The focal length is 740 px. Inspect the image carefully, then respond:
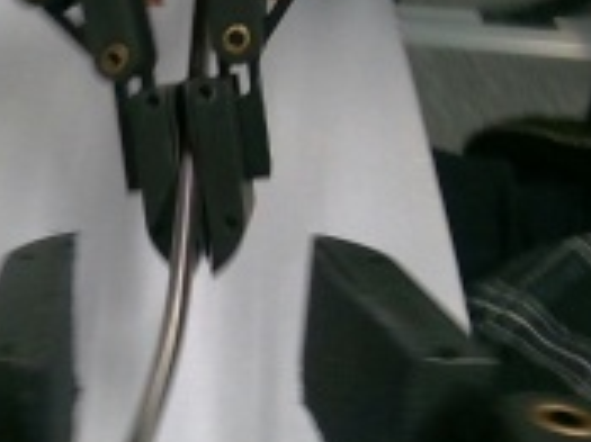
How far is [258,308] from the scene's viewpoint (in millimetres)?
202

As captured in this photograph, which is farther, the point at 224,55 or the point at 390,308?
the point at 224,55

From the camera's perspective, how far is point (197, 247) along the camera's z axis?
0.156 meters

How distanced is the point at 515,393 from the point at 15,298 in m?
0.056

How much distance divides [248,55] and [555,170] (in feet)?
0.849

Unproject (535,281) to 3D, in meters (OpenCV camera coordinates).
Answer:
(0.090, 0.024, 0.309)

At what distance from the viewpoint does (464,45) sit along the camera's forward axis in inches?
49.22

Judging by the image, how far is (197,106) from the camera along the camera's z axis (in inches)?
5.77

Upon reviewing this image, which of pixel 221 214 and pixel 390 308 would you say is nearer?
pixel 390 308

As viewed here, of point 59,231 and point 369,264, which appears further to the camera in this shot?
point 59,231

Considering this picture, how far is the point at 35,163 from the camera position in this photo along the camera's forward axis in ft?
0.714

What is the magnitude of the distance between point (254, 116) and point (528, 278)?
0.189 m

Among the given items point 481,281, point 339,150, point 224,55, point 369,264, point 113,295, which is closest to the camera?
point 369,264

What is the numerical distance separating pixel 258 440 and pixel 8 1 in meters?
0.186

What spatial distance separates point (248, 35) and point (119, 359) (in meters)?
0.089

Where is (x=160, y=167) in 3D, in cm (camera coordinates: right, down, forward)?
(-2.8, -1.1, 14.9)

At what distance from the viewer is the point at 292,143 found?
24.2 cm

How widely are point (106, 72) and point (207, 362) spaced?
8.1cm

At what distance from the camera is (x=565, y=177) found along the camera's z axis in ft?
1.220

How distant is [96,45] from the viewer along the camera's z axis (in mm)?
146

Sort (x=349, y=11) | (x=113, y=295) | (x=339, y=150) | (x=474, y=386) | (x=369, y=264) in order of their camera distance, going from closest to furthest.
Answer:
(x=474, y=386) → (x=369, y=264) → (x=113, y=295) → (x=339, y=150) → (x=349, y=11)

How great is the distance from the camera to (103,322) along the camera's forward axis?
189 millimetres

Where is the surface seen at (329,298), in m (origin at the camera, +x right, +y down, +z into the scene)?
(0.004, 0.010, 0.098)
